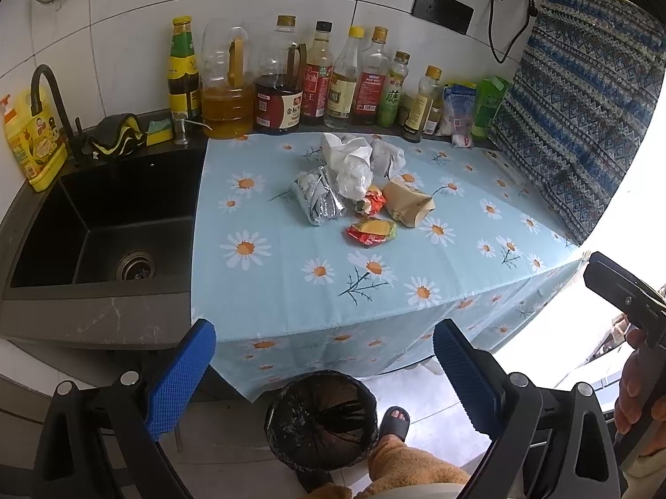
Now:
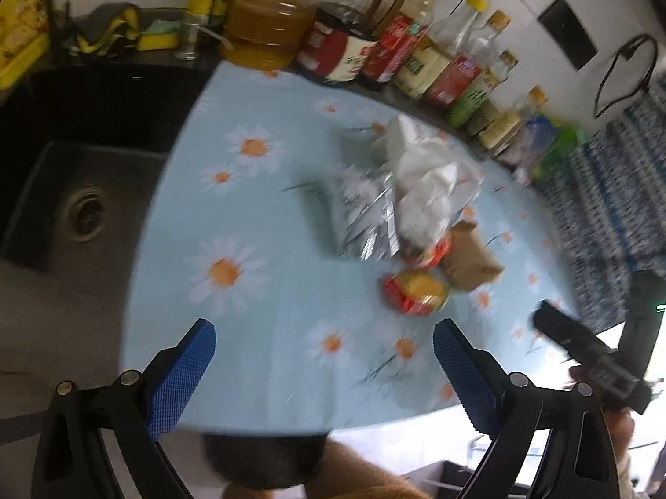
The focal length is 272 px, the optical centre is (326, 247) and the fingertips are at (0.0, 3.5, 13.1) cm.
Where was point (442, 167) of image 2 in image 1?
[357, 149]
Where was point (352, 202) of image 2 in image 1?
[307, 190]
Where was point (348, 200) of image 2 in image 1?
[305, 190]
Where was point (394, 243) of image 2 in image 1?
[338, 202]
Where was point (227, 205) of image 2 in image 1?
[238, 216]
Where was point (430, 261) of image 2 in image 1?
[371, 208]
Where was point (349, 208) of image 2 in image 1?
[305, 194]
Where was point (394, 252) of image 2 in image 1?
[340, 208]
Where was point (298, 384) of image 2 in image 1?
[303, 298]
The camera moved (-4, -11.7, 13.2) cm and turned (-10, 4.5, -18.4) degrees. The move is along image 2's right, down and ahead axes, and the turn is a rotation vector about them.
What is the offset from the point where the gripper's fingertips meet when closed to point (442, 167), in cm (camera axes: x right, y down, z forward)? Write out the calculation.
Same point in image 1: (357, 149)
Lens distortion: too large to triangulate
Depth by eye ≈ 22.7 cm
Right of the camera ≈ 10.7 cm
Down from the camera ≈ -7.3 cm
Offset = (right, down, depth) − fingertips = (10.7, -7.3, 22.7) − (0.0, 3.5, 13.1) = (10.7, -10.8, 9.6) cm
Between the fingers? no
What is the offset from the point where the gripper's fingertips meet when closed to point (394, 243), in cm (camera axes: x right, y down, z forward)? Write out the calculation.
Same point in image 1: (338, 202)
Lens distortion: small
With the camera's turn undone = (338, 202) rotated by (10, -4.5, 18.4) degrees = (339, 155)
Parallax in y = 155 − 243 = -88 px
Pixels from centre = 155 − 247 = -92 px
Depth = (focal length × move down − pixels from centre × move ahead) / parallax = (272 × (-11.7) − (-92) × 13.2) / (-88) = (-3182.4 − (-1214.4)) / (-88) = -1968 / (-88) = 22.4 cm
Right of the camera ≈ 5.8 cm
Down from the camera ≈ -0.3 cm
Offset = (right, down, depth) − fingertips = (5.8, -0.3, 22.4) − (0.0, 3.5, 13.1) = (5.8, -3.8, 9.3) cm
Between the fingers? no
